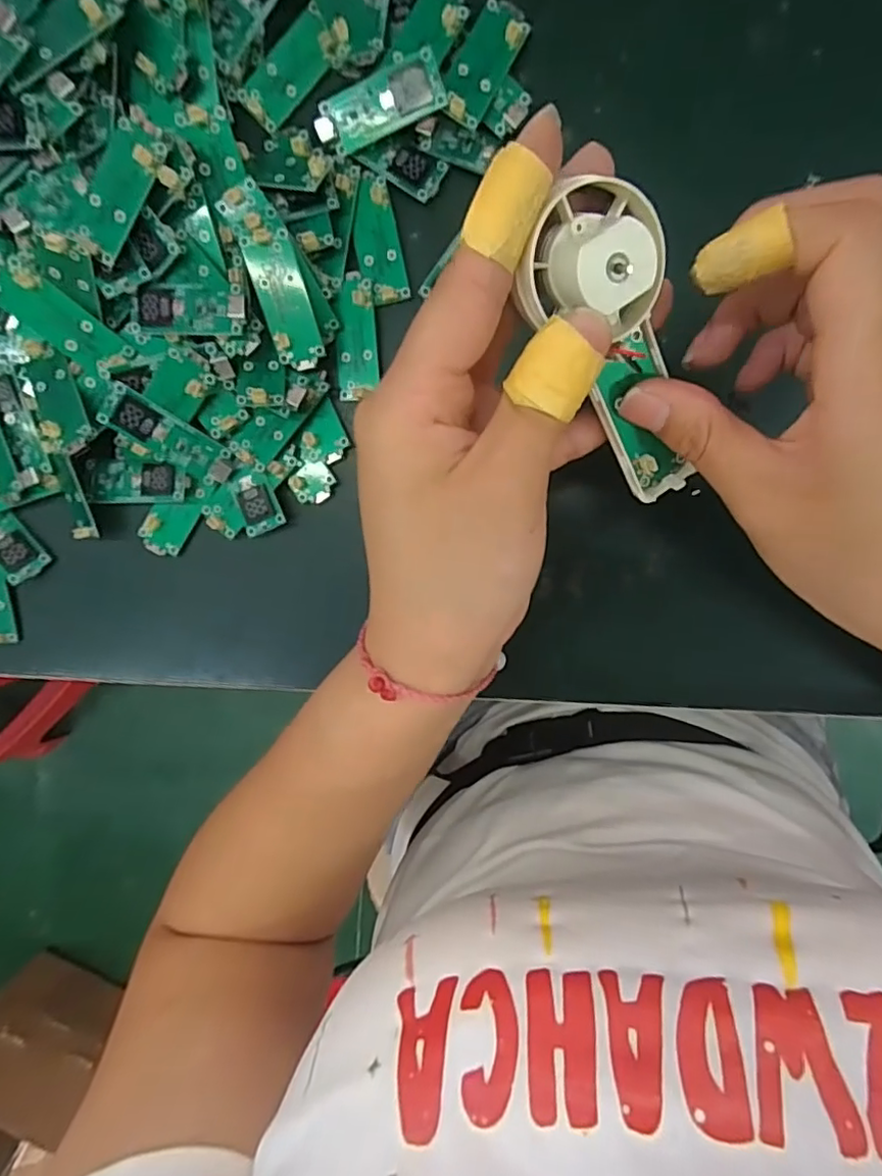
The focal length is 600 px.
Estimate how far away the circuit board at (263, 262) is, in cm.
23.7
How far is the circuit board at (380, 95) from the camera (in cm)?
22.9
